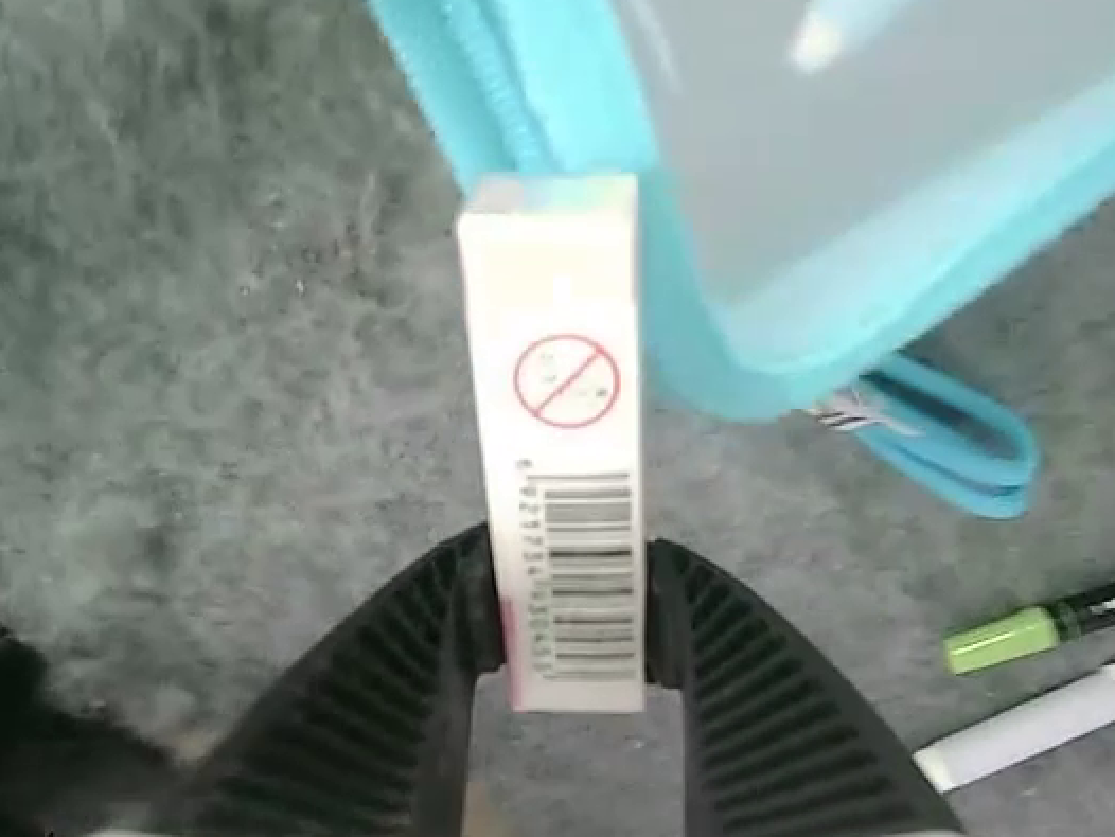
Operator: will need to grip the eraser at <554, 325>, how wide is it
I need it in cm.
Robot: 1.8 cm.
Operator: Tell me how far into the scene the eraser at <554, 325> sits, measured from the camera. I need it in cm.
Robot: 10.0 cm.
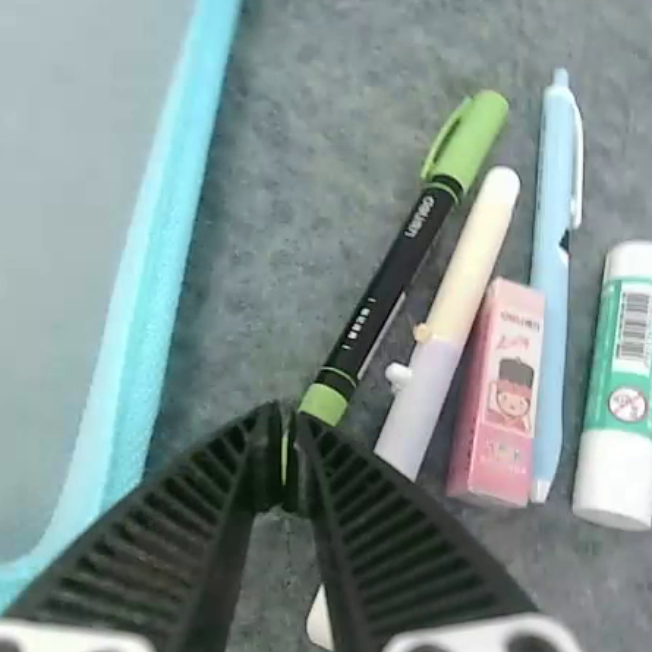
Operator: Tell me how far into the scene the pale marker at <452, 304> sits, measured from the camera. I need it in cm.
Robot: 18.2 cm.
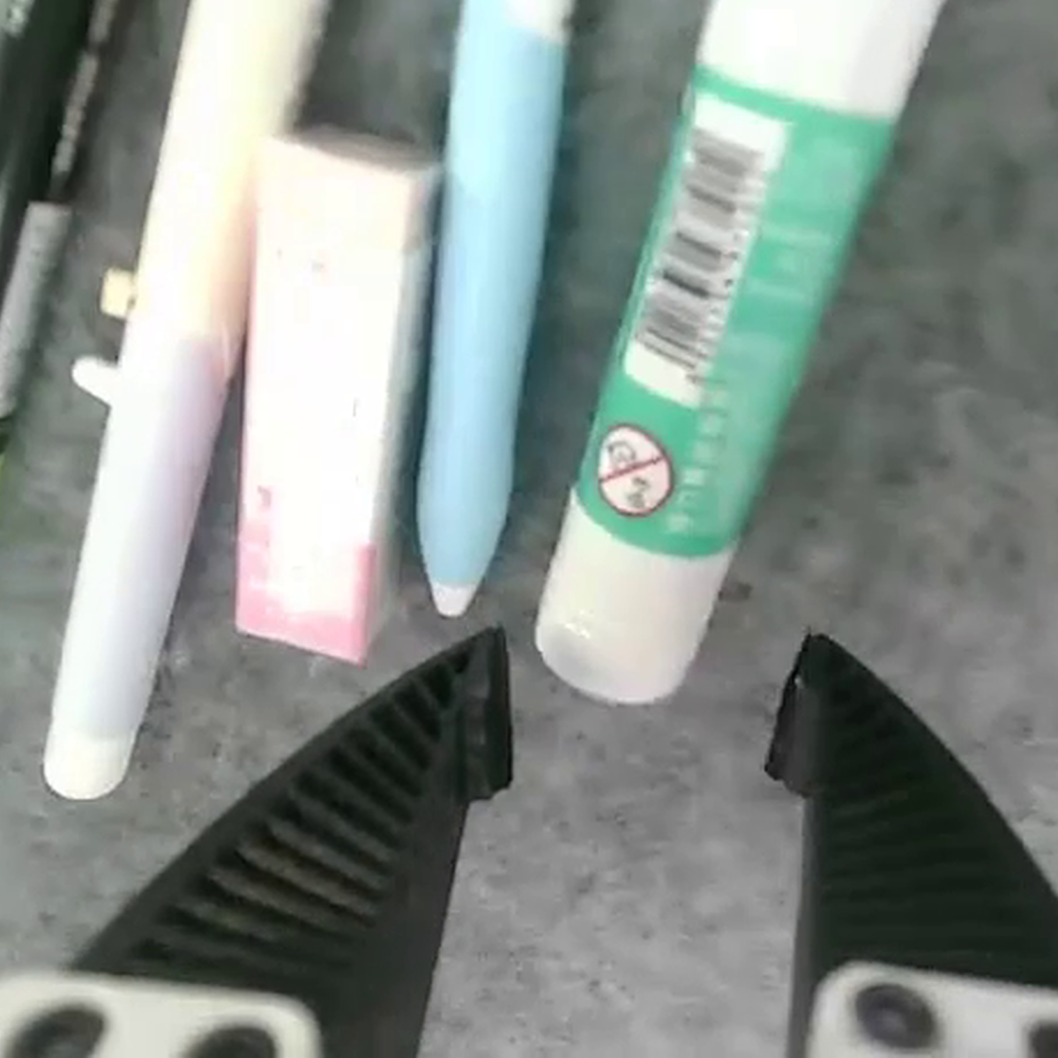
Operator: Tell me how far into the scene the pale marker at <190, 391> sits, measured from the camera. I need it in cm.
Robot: 11.9 cm.
